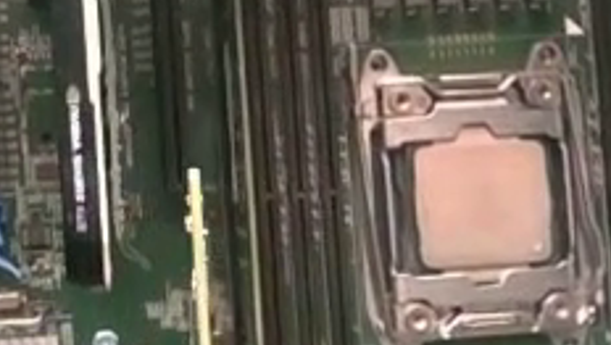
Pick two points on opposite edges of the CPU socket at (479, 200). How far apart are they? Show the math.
True size ≈ 8.4 cm
Opposite edges: (471, 74), (488, 337)
Size in the image = √((488 − 471)² + (337 − 74)²) = 264 px
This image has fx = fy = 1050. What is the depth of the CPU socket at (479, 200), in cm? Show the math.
Distance from the camera = focal length × true size ÷ size in the image = 1050 × 8.4 ÷ 264 = 33.4 cm
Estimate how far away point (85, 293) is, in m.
0.329
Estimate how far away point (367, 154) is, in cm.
33.3
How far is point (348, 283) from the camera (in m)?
0.331
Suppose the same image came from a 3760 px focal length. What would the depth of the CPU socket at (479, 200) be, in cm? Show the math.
Distance from the camera = focal length × true size ÷ size in the image = 3760 × 8.4 ÷ 264 = 119.6 cm
